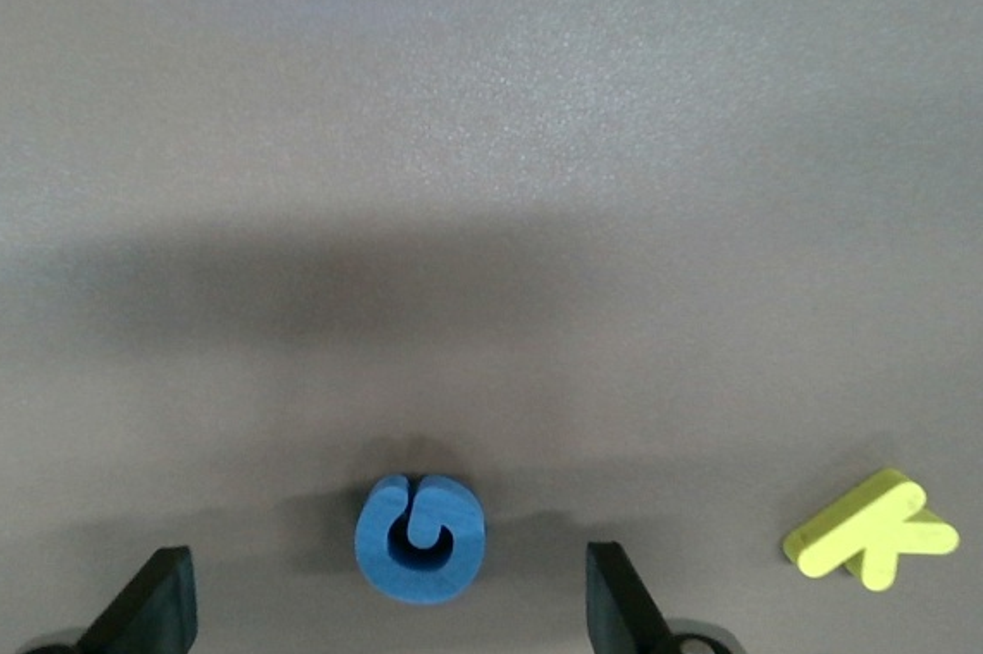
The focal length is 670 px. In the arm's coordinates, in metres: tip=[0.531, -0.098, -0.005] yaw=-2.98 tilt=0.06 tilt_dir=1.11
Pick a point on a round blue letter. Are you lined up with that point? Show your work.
Round blue letter: pixel (417, 541)
Spot straight below the gripper: (391, 554)
Error right in the picture: about 0.007 m
Error up in the picture: about 0.006 m
Picture right, in the arm's axes = (cos(yaw), sin(yaw)) = (cos(-2.98), sin(-2.98)) = (-0.987, -0.161)
Picture up, in the arm's axes = (-sin(yaw), cos(yaw)) = (0.161, -0.987)
Move = error right * picture right + error up * picture up = 0.007 * (-0.987, -0.161) + 0.006 * (0.161, -0.987) = (-0.006, -0.007) m
New position = tip + move = (0.531, -0.098) + (-0.006, -0.007) = (0.525, -0.105) m
Length of the move = sqrt((-0.006)^2 + (-0.007)^2) = 0.009 m
Lined up (within 0.02 m)? 0.009 < 0.02, so yes
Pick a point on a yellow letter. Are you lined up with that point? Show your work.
Yellow letter: pixel (877, 529)
Spot straight below the gripper: (391, 554)
Error right in the picture: about 0.115 m
Error up in the picture: about 0.010 m
Picture right, in the arm's axes = (cos(yaw), sin(yaw)) = (cos(-2.98), sin(-2.98)) = (-0.987, -0.161)
Picture up, in the arm's axes = (-sin(yaw), cos(yaw)) = (0.161, -0.987)
Move = error right * picture right + error up * picture up = 0.115 * (-0.987, -0.161) + 0.010 * (0.161, -0.987) = (-0.112, -0.028) m
New position = tip + move = (0.531, -0.098) + (-0.112, -0.028) = (0.419, -0.126) m
Length of the move = sqrt((-0.112)^2 + (-0.028)^2) = 0.115 m
Lined up (within 0.02 m)? 0.115 >= 0.02, so no
